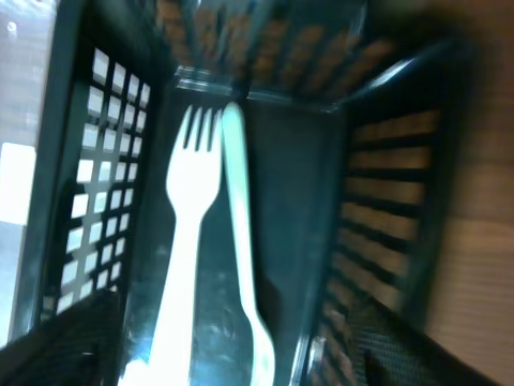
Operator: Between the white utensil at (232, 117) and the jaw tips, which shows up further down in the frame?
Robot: the jaw tips
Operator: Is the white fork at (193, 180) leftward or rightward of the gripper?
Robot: left
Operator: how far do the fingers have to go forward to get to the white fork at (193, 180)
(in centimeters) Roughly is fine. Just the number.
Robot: 10
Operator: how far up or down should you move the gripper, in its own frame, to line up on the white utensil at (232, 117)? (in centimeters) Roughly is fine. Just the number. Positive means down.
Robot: -3
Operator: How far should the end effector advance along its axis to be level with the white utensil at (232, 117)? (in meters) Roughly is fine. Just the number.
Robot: 0.12
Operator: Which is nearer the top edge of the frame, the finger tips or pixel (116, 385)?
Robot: the finger tips
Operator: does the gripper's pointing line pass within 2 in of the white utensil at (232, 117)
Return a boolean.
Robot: true
